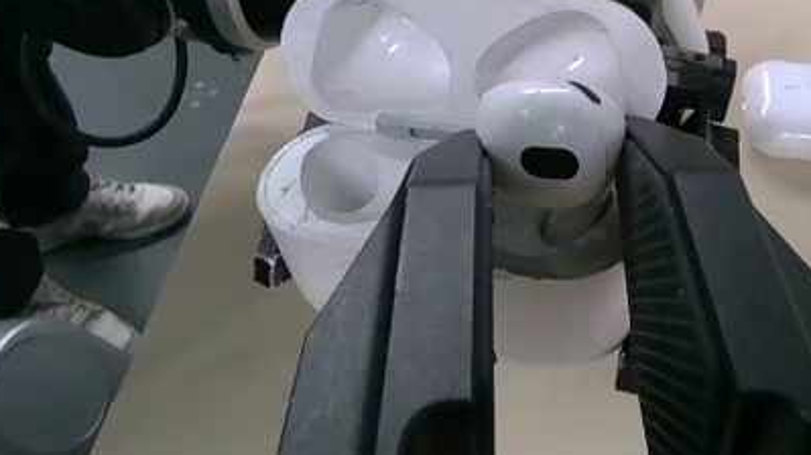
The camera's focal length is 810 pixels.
Query: What would you say the width of the earbud at x=549, y=135 is?
Result: 0.6 in
Query: which is deeper the earbud at x=549, y=135 or the lid at x=383, y=53
a) the lid
b) the earbud
Result: a)
Query: how far the lid at x=383, y=53 from the earbud at x=549, y=135
a) 2.2 in
b) 1.5 in
c) 1.0 in
d) 0.7 in
Result: b)
